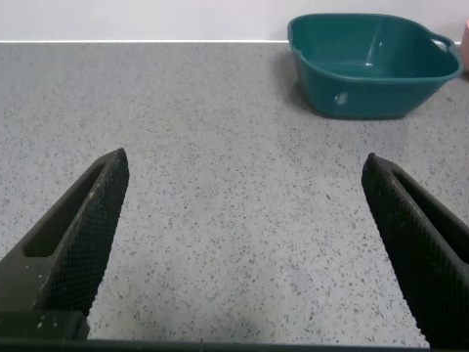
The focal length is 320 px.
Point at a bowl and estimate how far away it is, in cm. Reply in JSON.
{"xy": [373, 63], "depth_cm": 52.8}
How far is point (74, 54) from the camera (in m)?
0.577
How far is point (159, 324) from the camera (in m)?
0.252
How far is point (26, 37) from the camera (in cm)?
60.9
